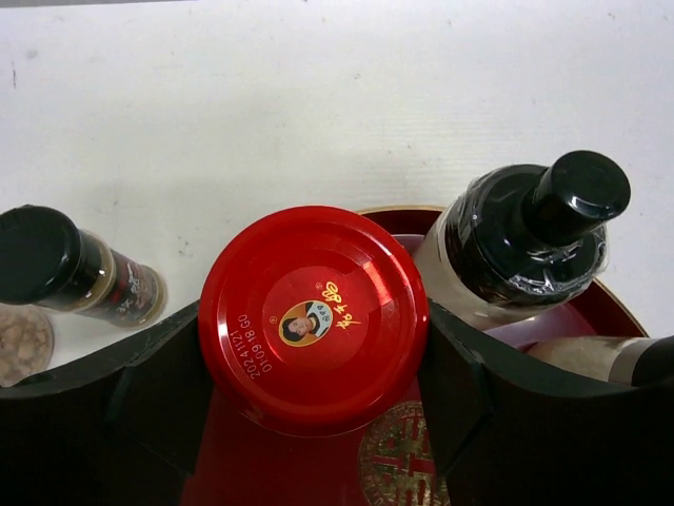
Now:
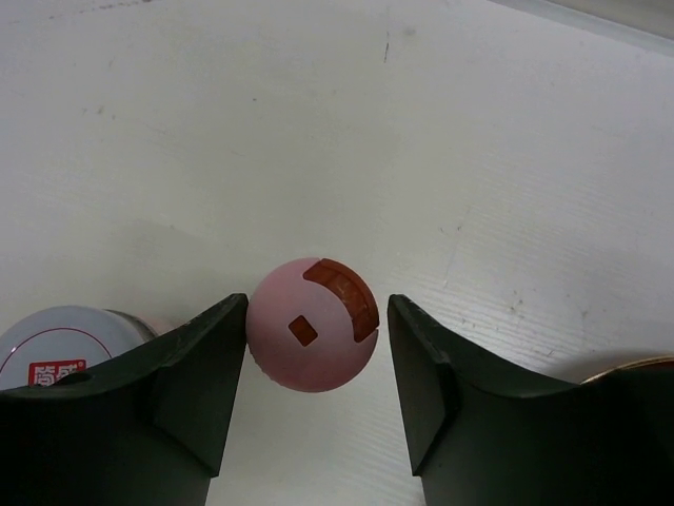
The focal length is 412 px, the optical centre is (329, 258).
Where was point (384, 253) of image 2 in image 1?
hidden
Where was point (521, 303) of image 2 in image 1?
[188, 244]
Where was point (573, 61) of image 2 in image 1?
[185, 28]
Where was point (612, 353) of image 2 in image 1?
hidden
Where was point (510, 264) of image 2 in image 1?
[169, 215]
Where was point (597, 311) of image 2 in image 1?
hidden
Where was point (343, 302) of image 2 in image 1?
moved
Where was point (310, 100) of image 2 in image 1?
out of view
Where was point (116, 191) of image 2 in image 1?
out of view
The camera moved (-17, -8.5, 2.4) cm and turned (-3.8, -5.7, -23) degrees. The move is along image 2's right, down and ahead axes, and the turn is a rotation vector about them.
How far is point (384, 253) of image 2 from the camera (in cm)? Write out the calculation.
Match in image 1: hidden, so can't triangulate
Depth: about 25.7 cm
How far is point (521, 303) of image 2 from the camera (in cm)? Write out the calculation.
Match in image 1: (188, 244)
Lens distortion: small
Corrected for the turn = (188, 244) rotated by (3.8, 5.7, 23) degrees = (252, 173)
Shift in x = 252 - 521 = -269 px
Pixels from centre = 252 - 329 = -77 px
Depth = (focal length * move right - pixels from centre * move ahead) / shift = (412 * (-17) - (-77) * 2.4) / (-269) = (-7004 - (-184.8)) / (-269) = -6819.2 / (-269) = 25.4 cm
